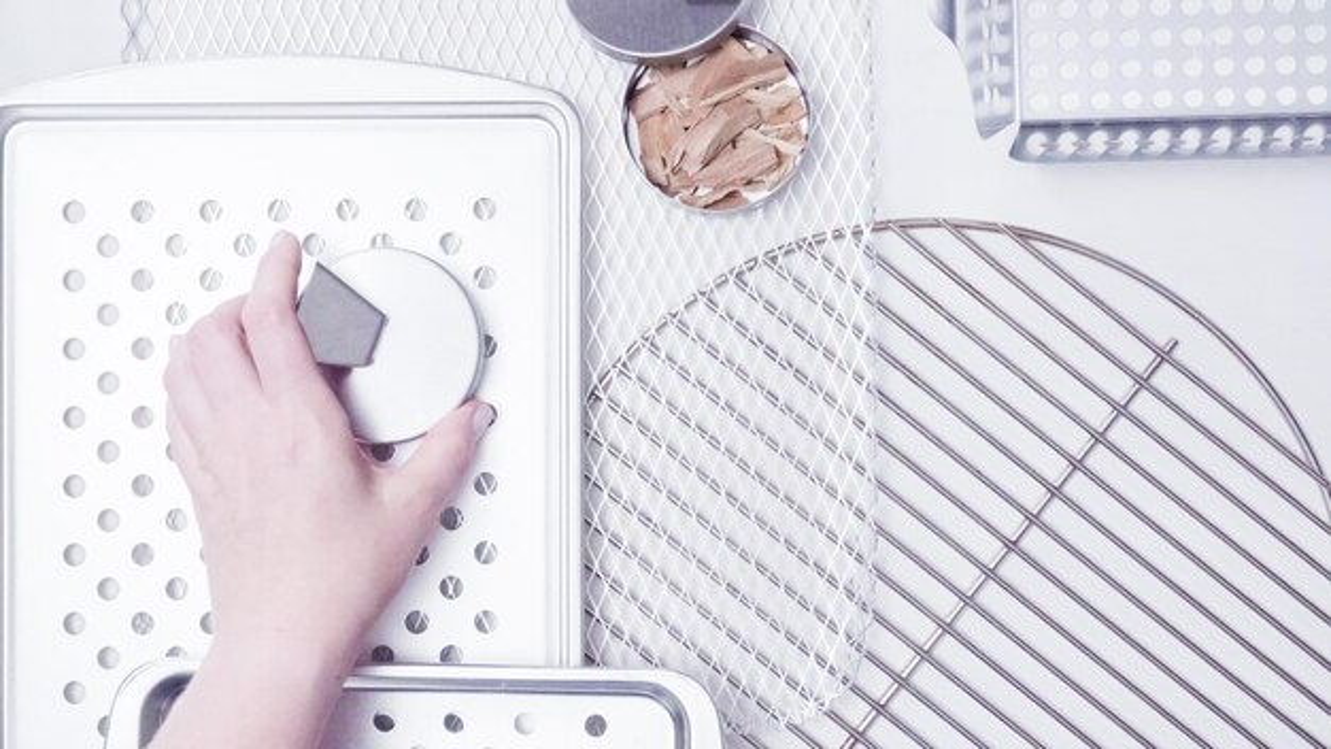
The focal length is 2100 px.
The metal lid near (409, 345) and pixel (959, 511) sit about 261 millimetres from each other.
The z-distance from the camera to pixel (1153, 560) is 941 millimetres.
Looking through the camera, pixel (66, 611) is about 900 millimetres away.
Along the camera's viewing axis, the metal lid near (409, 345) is 874 millimetres out.
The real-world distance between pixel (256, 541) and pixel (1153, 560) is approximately 396 millimetres.
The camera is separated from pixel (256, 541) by 842 millimetres.
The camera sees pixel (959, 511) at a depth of 948 millimetres.
